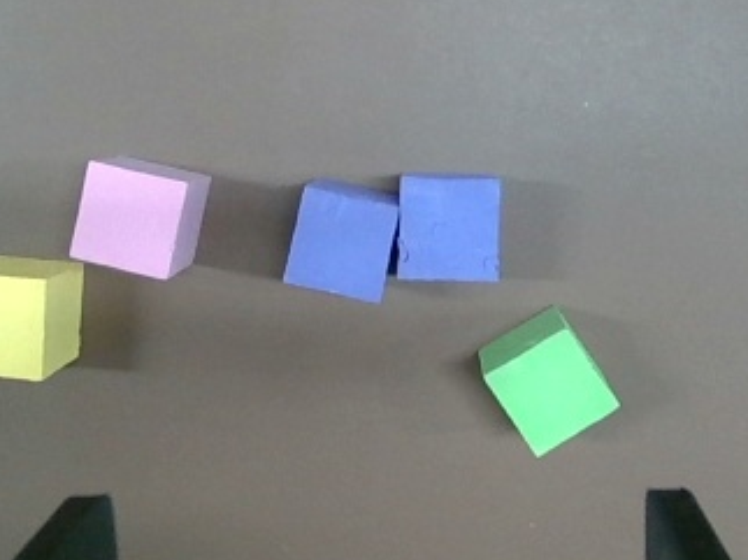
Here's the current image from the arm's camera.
Seen by the camera, which item is not farther left, the purple block located at 347,219 or the pink block located at 140,217? Answer: The purple block
In the camera view, does sliding the pink block located at 140,217 toward the green block located at 542,375 mean moving it left or right? Answer: Right
Answer true or false: the yellow block located at 10,305 is to the left of the purple block located at 347,219. Answer: True
If a tape measure were stretched from the green block located at 542,375 to the yellow block located at 10,305, which way would it unroll in the image, left or right? Answer: Left
